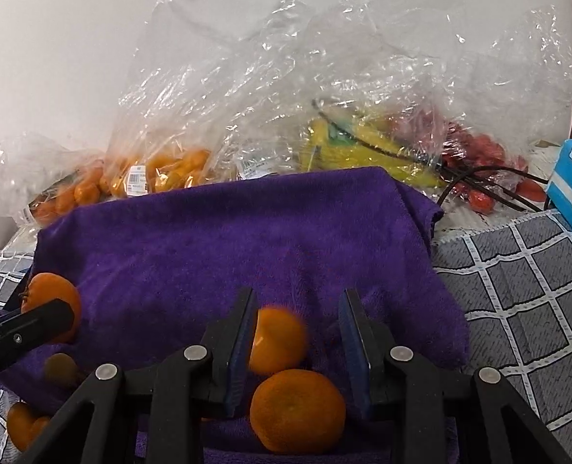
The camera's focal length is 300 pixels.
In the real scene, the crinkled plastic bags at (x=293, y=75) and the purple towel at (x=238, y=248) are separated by 0.17 m, point to point.
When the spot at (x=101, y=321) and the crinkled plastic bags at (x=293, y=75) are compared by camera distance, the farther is the crinkled plastic bags at (x=293, y=75).
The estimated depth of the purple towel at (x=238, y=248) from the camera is 0.23 m.
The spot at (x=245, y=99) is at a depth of 0.29 m.
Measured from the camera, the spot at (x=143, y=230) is 0.27 m away.
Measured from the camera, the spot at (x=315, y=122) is 0.26 m away.
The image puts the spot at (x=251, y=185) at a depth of 0.24 m.
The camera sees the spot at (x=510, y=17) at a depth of 0.23 m.
